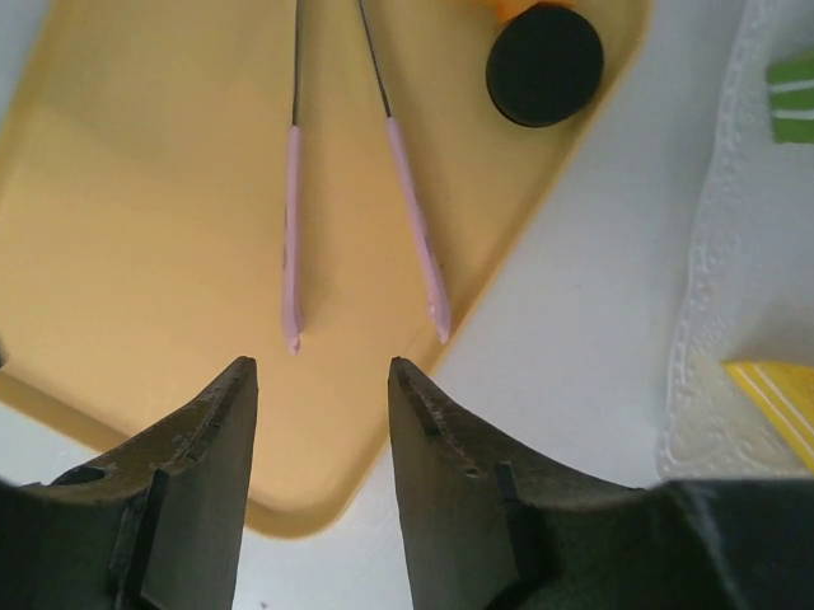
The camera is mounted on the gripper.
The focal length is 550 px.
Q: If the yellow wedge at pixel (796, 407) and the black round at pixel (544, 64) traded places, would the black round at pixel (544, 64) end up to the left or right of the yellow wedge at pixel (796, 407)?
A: right
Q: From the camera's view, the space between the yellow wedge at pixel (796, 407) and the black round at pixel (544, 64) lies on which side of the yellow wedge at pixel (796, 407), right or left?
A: left
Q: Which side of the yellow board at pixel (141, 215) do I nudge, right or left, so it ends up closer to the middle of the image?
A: left
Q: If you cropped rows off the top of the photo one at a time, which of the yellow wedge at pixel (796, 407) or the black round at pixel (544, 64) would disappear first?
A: the black round
